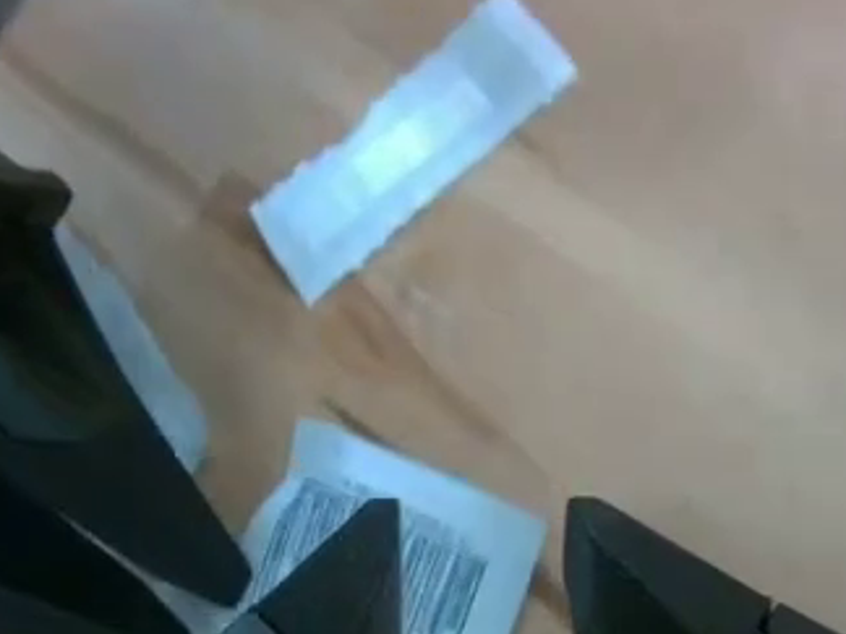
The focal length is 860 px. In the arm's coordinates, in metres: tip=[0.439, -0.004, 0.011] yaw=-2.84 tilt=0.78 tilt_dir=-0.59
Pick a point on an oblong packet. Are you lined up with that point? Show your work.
Oblong packet: pixel (413, 129)
Where the gripper would land if it went straight down: (557, 552)
Error right in the picture ≈ -0.023 m
Error up in the picture ≈ 0.073 m
Picture right, in the arm's axes = (cos(yaw), sin(yaw)) = (cos(-2.84), sin(-2.84)) = (-0.955, -0.297)
Picture up, in the arm's axes = (-sin(yaw), cos(yaw)) = (0.297, -0.955)
Move = error right · picture right + error up · picture up = -0.023 · (-0.955, -0.297) + 0.073 · (0.297, -0.955) = (0.044, -0.063) m
New position = tip + move = (0.439, -0.004) + (0.044, -0.063) = (0.483, -0.067) m
Distance to move = √(0.044² + (-0.063)²) = 0.077 m
Lined up (within 0.02 m)? 0.077 ≥ 0.02, so no
